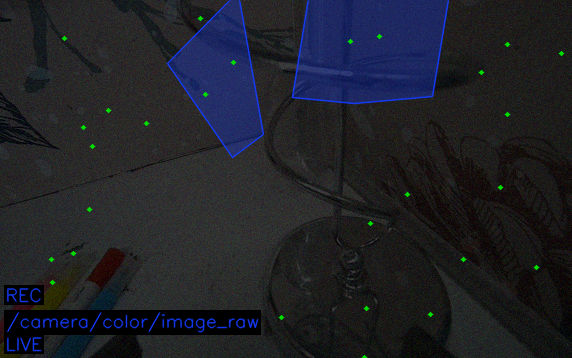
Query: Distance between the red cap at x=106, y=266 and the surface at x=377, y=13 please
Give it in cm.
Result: 39
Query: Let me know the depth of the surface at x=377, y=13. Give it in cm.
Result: 33
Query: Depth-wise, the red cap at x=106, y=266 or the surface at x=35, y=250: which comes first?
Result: red cap at x=106, y=266
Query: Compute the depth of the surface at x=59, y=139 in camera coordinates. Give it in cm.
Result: 40
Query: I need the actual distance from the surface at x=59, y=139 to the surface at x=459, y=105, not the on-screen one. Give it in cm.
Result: 53
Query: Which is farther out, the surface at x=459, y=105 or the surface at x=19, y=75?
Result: surface at x=19, y=75
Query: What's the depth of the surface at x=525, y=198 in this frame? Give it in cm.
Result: 24
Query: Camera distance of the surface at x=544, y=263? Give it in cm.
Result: 24
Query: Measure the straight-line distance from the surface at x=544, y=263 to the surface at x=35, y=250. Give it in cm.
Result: 51
